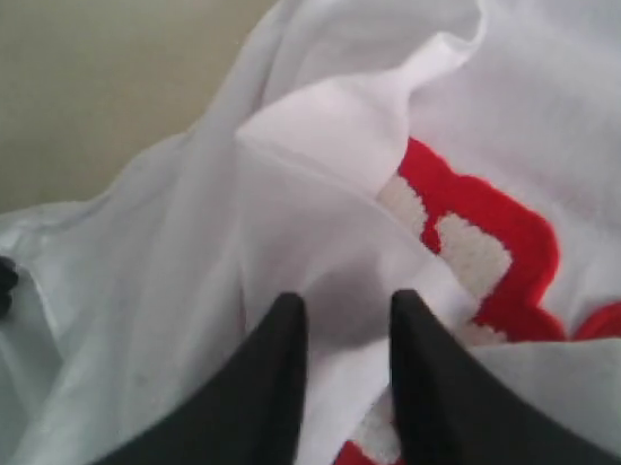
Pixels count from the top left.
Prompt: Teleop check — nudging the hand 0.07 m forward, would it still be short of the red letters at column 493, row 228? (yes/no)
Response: no

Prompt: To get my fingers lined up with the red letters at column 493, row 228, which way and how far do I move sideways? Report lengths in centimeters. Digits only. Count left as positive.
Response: -4.3

